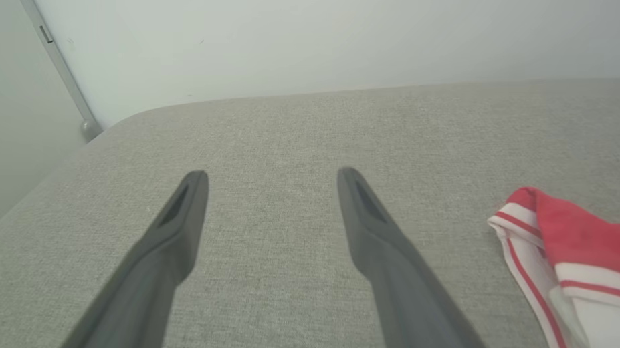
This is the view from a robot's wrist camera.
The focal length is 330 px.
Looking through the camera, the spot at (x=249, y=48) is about 626 mm away.
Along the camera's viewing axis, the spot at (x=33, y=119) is 626 mm out.
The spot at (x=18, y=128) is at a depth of 599 mm.
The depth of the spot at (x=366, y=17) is 567 mm.
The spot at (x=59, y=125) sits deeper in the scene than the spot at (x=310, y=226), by 443 mm.
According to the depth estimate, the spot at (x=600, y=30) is 535 mm from the camera.
